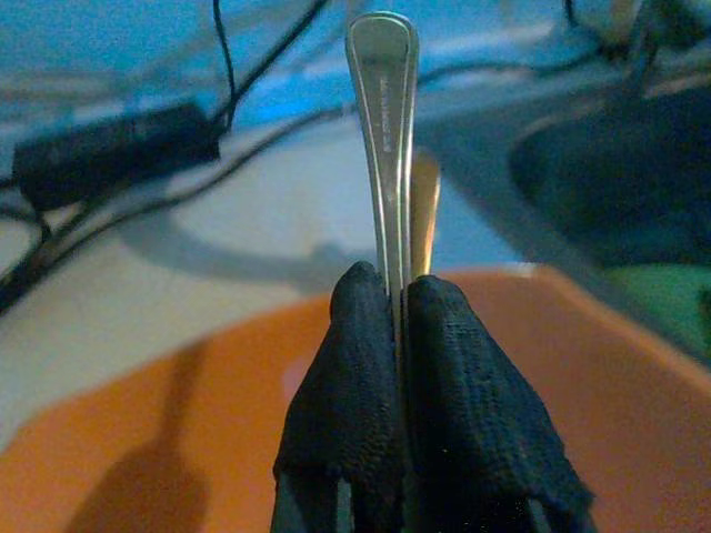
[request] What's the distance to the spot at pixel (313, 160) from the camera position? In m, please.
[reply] 0.325 metres
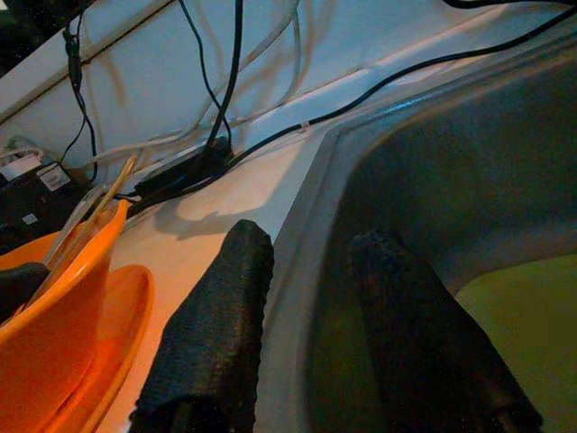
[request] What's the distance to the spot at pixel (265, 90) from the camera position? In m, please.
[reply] 0.451 metres
